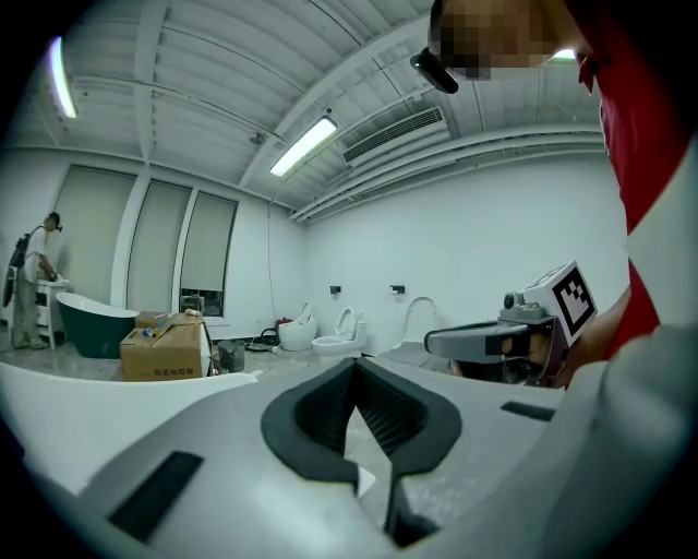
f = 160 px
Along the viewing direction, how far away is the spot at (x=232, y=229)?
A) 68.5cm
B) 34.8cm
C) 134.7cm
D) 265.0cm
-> D)
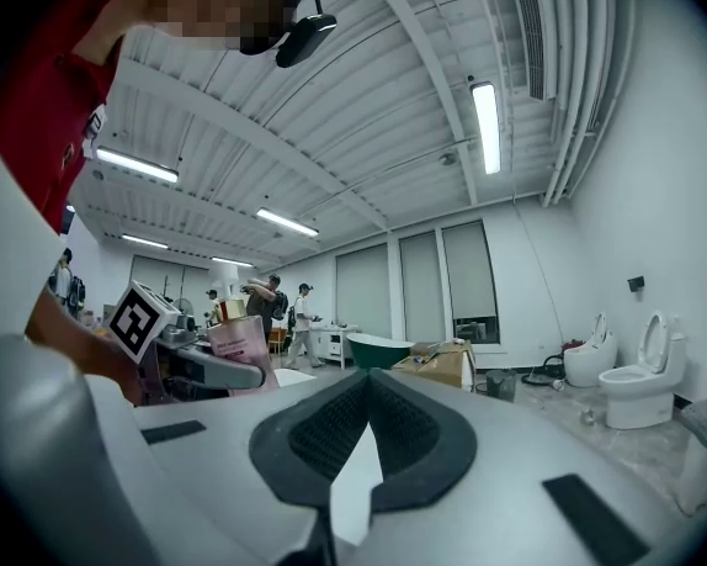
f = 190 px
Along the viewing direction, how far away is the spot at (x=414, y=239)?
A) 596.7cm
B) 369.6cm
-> B)
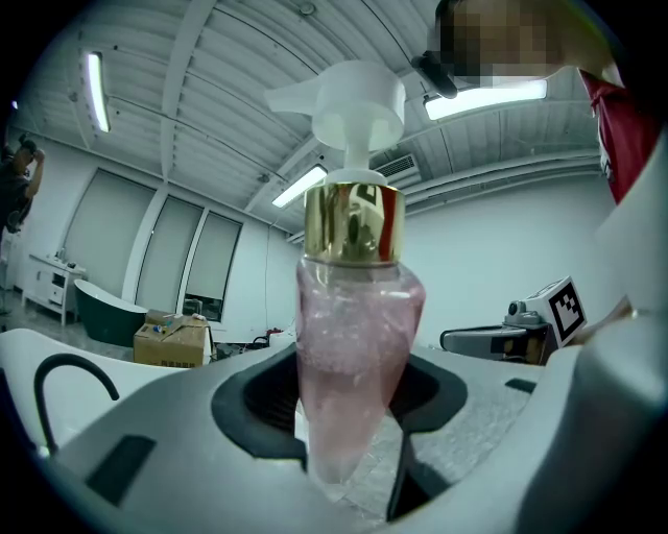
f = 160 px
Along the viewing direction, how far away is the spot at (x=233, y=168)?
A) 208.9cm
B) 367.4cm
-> A)
